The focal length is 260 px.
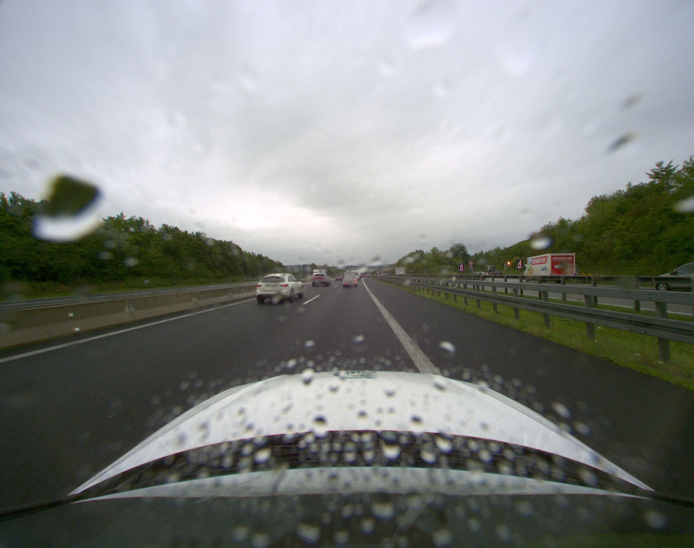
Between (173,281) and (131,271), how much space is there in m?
7.92

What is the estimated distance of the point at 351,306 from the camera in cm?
1208

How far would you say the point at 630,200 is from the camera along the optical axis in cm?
3919

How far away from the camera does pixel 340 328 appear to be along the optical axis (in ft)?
24.2

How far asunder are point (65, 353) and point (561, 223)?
2259 inches

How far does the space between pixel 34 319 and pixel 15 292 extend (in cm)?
2874

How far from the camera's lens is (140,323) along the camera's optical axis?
8508 mm

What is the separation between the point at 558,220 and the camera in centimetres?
4439

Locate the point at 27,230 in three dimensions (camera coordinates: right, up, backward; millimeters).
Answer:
(-34469, 4396, -27600)

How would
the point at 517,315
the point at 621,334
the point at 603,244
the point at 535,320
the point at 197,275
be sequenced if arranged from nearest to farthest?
the point at 621,334 < the point at 535,320 < the point at 517,315 < the point at 603,244 < the point at 197,275

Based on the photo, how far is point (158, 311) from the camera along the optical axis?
10.0 meters

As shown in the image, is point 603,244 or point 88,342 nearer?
point 88,342

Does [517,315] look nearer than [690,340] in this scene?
No

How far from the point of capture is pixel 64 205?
1326 inches

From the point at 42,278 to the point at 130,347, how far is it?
115 ft

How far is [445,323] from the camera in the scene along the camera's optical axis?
777cm

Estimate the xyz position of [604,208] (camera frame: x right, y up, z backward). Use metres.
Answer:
(38.94, 9.67, -40.03)

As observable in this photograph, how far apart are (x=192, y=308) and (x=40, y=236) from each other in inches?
1271

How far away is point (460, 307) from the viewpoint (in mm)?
11268

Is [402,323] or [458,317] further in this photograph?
[458,317]

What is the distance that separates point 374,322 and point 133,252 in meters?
44.6

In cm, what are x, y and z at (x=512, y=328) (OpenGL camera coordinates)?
(434, -149, -701)

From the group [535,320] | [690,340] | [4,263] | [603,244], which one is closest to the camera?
[690,340]
